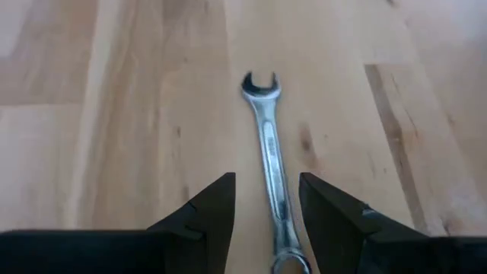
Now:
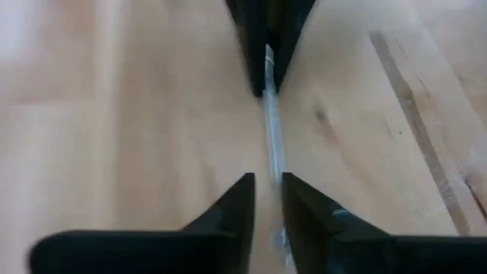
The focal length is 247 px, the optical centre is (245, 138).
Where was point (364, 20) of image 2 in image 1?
[362, 52]
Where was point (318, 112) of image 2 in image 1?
[304, 142]
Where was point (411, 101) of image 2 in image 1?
[399, 139]
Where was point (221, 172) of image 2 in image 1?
hidden
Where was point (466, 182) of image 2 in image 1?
[445, 228]
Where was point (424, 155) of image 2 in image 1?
[406, 196]
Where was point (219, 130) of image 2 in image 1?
[203, 151]
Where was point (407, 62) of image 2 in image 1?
[400, 99]
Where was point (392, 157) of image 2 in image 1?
[373, 195]
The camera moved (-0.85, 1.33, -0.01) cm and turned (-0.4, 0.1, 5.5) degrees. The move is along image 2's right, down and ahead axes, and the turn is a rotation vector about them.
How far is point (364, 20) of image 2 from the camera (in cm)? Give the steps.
In image 1: (362, 52)
Lens distortion: small
With the camera's turn undone = (362, 52) rotated by (0.4, -0.1, -5.5) degrees = (353, 39)
Parallax in y = 39 − 20 = 19 px
Pixels from centre = 39 − 138 = -99 px
Depth = (focal length × move down − pixels from centre × move ahead) / parallax = (247 × 1.33 − (-99) × (-0.01)) / 19 = (328.51 − 0.99) / 19 = 327.52 / 19 = 17.2 cm
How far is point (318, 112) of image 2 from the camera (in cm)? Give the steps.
In image 1: (304, 142)
Lens distortion: small
With the camera's turn undone = (304, 142) rotated by (0.4, -0.1, -5.5) degrees = (304, 135)
Parallax in y = 135 − 112 = 23 px
Pixels from centre = 135 − 138 = -3 px
Depth = (focal length × move down − pixels from centre × move ahead) / parallax = (247 × 1.33 − (-3) × (-0.01)) / 23 = (328.51 − 0.03) / 23 = 328.48 / 23 = 14.3 cm
